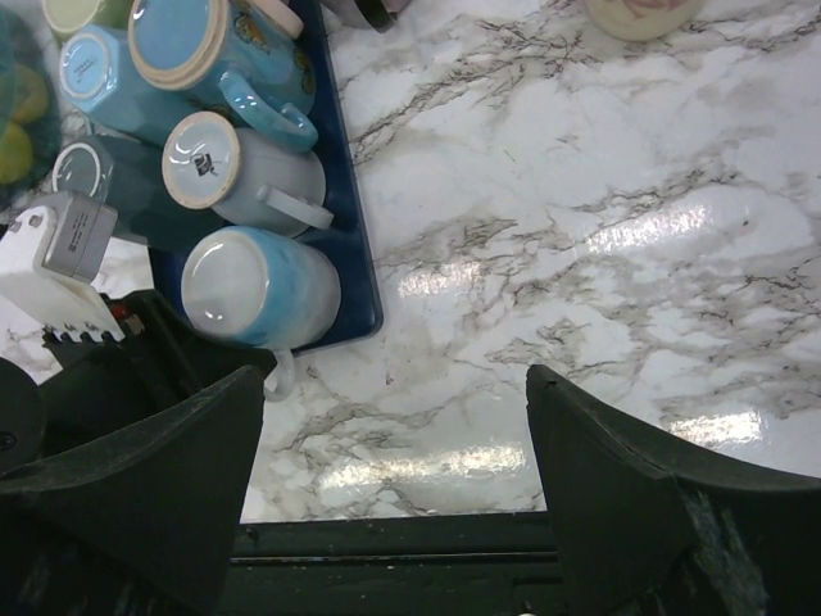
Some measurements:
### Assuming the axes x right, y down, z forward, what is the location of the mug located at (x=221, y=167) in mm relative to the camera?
(-133, -99, 345)

